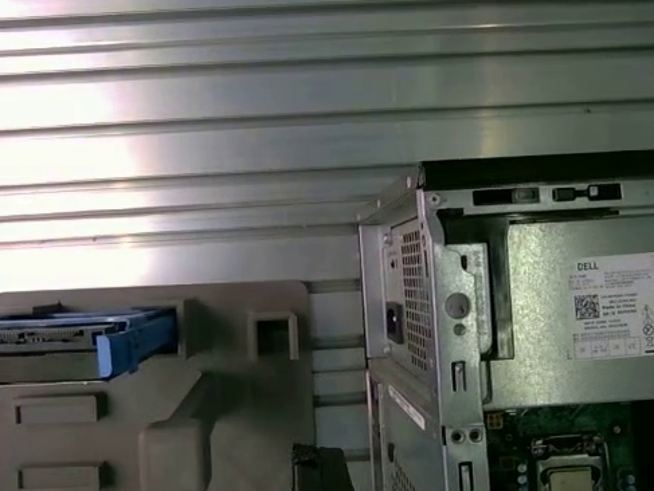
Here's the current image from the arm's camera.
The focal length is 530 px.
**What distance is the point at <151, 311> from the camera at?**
It's 29.5 centimeters away.

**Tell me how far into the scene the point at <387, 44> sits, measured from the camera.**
Around 38.9 centimeters.

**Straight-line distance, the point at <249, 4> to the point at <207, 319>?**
Around 22.7 centimeters.

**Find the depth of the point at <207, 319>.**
It's about 36.0 centimeters away.

